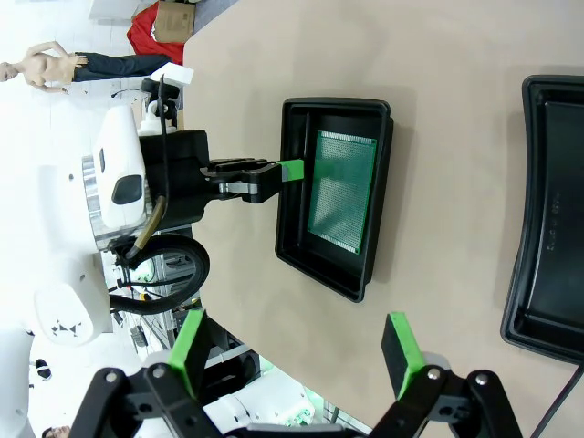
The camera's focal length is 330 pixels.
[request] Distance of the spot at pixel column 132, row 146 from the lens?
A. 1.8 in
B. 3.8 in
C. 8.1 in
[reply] C.
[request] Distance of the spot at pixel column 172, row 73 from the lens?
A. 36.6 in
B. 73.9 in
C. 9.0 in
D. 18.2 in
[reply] C.
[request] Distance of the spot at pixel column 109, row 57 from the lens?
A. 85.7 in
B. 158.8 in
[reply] A.
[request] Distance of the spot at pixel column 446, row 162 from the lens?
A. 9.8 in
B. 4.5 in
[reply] A.
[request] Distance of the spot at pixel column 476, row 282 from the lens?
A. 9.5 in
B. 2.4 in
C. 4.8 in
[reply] A.
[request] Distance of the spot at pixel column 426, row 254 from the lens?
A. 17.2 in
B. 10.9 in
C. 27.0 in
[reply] B.
